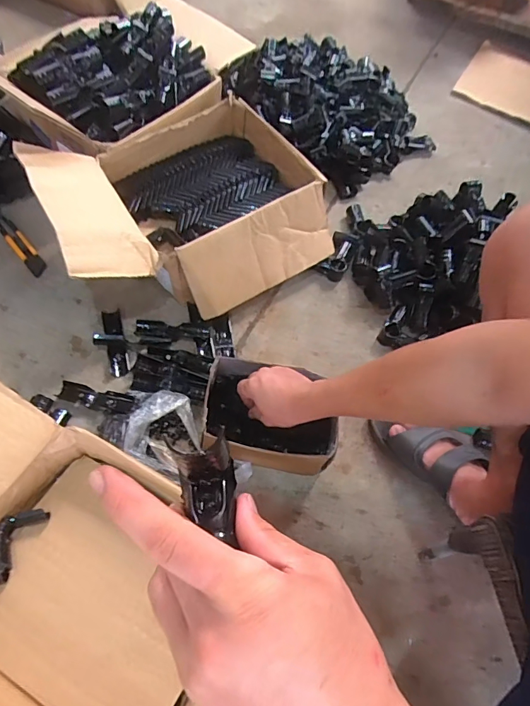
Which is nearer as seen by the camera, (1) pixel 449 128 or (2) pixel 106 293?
(2) pixel 106 293

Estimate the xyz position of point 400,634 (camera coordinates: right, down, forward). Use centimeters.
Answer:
(19.4, 40.3, 59.9)

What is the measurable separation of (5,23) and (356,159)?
3.631 ft

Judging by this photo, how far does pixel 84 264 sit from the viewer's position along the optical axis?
2.158 feet

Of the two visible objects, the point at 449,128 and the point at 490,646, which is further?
the point at 449,128

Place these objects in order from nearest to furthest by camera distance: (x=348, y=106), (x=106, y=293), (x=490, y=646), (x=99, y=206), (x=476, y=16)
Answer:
(x=490, y=646) < (x=99, y=206) < (x=106, y=293) < (x=348, y=106) < (x=476, y=16)

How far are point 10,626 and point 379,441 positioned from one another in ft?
1.93

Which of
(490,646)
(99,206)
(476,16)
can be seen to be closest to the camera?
(490,646)

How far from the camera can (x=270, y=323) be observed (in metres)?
0.83

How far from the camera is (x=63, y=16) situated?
142.1 centimetres

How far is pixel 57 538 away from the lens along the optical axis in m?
0.57

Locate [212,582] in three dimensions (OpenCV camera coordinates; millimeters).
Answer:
(-22, 95, 173)

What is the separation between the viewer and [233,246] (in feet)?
2.47

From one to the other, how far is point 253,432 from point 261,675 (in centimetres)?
52.8

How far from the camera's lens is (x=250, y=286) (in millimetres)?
788

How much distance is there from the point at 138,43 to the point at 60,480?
0.85 metres

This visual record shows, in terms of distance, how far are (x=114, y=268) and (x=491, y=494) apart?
0.64m

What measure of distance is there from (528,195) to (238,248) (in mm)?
793

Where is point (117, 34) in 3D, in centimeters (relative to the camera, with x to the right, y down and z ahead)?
(-30.1, -64.2, 94.7)

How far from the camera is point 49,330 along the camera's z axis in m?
0.78

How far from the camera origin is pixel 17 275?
0.83 metres

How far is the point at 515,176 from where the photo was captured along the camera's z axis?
1151mm
